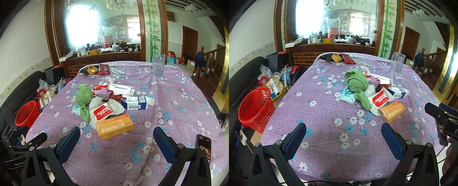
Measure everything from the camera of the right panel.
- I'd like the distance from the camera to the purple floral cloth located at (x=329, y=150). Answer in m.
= 0.176
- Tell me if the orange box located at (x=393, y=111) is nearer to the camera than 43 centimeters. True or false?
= true
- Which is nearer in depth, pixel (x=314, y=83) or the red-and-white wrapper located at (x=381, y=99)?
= red-and-white wrapper located at (x=381, y=99)
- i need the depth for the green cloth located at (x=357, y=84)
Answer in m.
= 0.263
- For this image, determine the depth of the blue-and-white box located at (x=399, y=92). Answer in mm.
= 310
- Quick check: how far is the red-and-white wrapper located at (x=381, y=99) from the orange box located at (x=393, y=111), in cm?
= 5.8
